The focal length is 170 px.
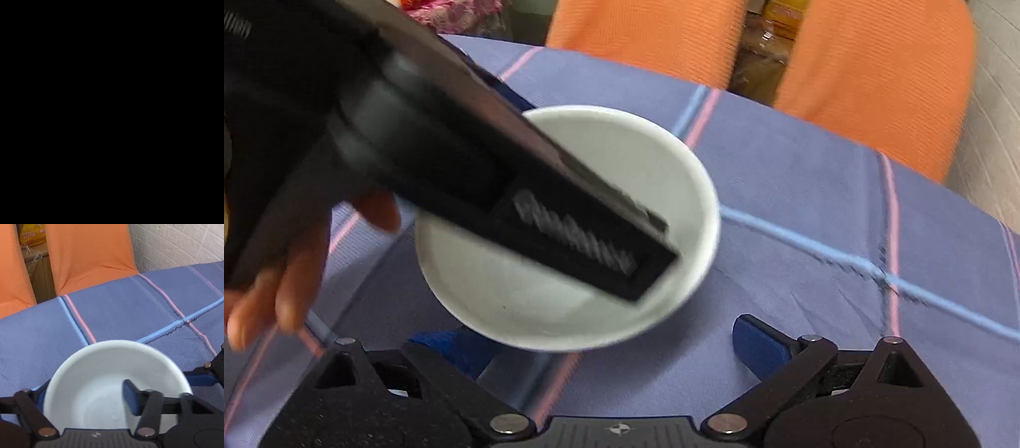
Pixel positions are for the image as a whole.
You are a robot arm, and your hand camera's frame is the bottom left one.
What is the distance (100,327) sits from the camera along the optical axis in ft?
0.676

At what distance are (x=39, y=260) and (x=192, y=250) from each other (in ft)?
2.292

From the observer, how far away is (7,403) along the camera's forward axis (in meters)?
0.074

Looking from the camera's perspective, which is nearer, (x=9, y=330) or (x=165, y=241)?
(x=9, y=330)

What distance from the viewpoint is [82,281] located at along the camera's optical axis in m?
0.638

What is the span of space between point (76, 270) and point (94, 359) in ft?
1.886

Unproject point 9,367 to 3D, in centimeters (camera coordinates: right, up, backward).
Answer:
(-11.1, -3.4, -15.8)

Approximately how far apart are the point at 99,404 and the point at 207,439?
10.8 centimetres

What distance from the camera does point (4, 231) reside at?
372mm

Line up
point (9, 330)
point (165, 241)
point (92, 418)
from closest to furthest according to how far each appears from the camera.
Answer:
point (92, 418), point (9, 330), point (165, 241)

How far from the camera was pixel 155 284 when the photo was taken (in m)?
0.278

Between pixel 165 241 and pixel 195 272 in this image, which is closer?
pixel 195 272

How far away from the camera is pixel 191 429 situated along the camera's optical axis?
0.057m

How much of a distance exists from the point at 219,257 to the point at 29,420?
0.684 meters

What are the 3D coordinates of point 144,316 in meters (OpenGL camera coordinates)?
(0.045, 0.027, -0.228)

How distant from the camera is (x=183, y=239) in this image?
0.575 metres

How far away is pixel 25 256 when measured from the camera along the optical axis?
67.5cm
